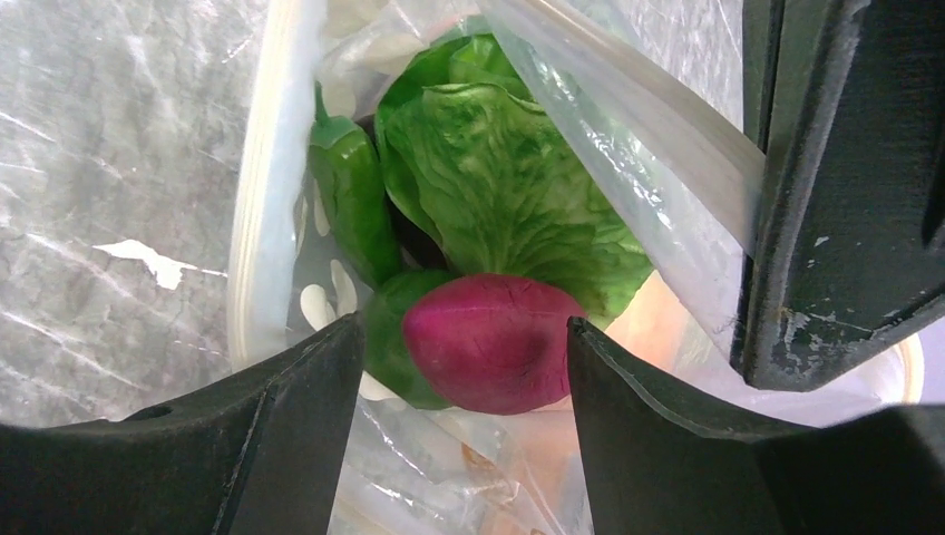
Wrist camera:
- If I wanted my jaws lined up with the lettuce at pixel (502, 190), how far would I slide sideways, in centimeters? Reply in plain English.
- With respect to the gripper tips, the lateral displacement of the lettuce at pixel (502, 190) is 1.3cm to the right.
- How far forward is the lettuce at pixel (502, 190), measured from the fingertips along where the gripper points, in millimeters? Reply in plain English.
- Along the gripper's pointing direction, the lettuce at pixel (502, 190) lies ahead of the fingertips by 43mm.
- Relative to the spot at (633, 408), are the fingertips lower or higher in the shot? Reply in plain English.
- In the shot, the fingertips appear higher than the spot at (633, 408).
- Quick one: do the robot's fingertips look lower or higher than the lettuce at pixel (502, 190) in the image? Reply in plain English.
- In the image, the robot's fingertips appear lower than the lettuce at pixel (502, 190).
